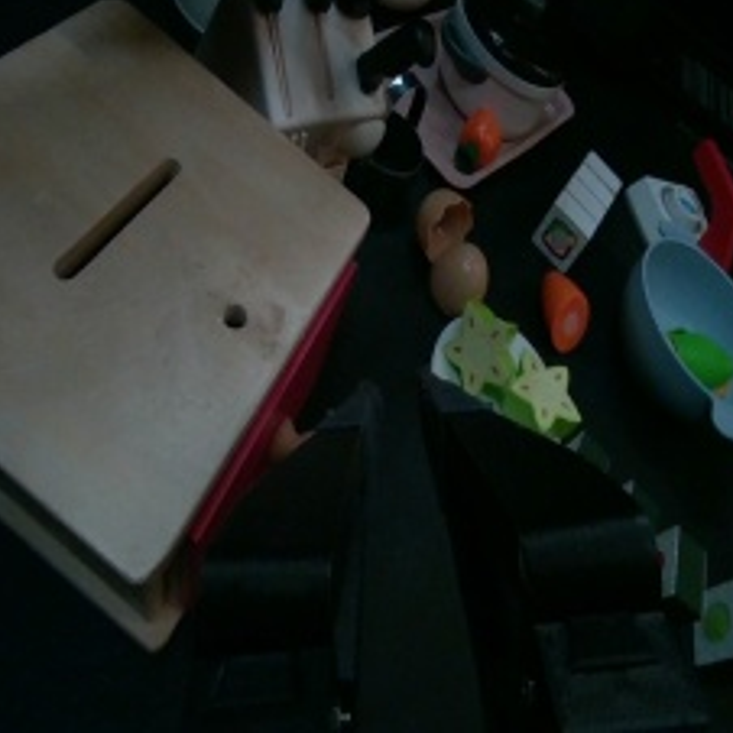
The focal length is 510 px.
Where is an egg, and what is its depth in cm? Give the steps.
Location: (458, 277)
Edges: (432, 280), (488, 280)
Apparent span = 488 - 432 = 56 px
True span ~ 5.0 cm
Depth = focal length * true span / apparent span = 510 * 5.0 / 56 = 45.5 cm
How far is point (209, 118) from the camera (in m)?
0.293
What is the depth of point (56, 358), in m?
0.214
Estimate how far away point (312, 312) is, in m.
0.264
